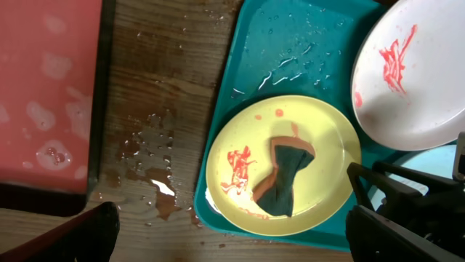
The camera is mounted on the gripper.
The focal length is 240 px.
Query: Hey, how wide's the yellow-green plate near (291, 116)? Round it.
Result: 7 in
